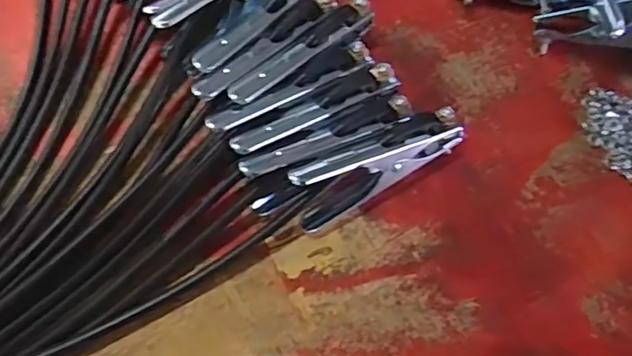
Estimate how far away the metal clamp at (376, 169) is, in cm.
42.2
